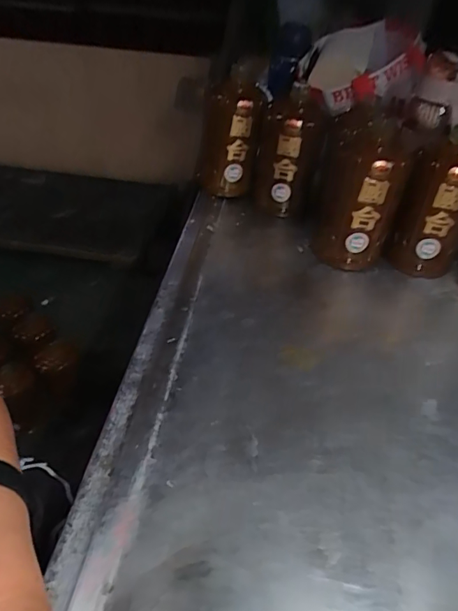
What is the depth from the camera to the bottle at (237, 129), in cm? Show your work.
Edges: (246, 62), (217, 196)
Actual size across the line of sight ≈ 19.7 cm
Apparent size = √((246 − 217)² + (196 − 62)²) = 137 px
Focal length ≈ 480 px
Distance = focal length × actual size ÷ apparent size = 480 × 19.7 ÷ 137 = 69.0 cm
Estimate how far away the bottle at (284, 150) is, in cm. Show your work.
Edges: (304, 84), (272, 215)
Actual size across the line of sight ≈ 19.1 cm
Apparent size = √((304 − 272)² + (215 − 84)²) = 135 px
Distance = focal length × actual size ÷ apparent size = 480 × 19.1 ÷ 135 = 67.9 cm
